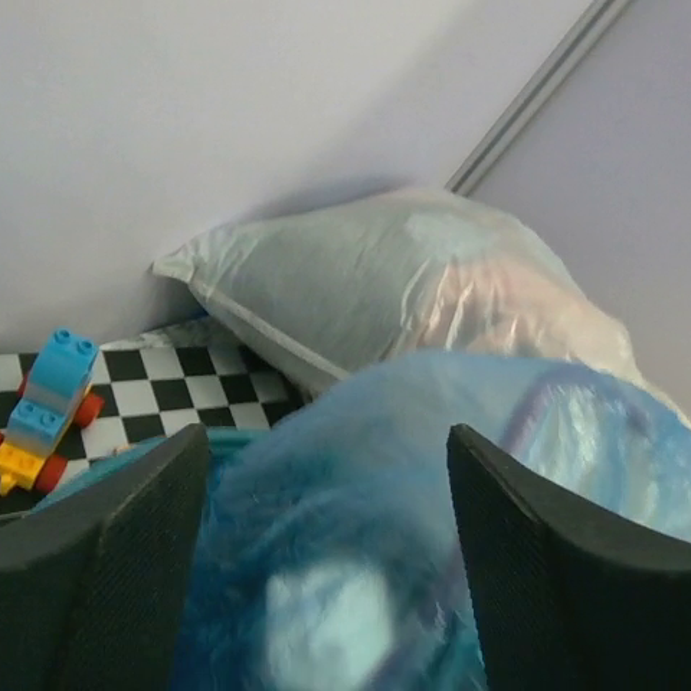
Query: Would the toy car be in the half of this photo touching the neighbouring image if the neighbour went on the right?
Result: No
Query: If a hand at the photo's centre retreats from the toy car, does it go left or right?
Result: Right
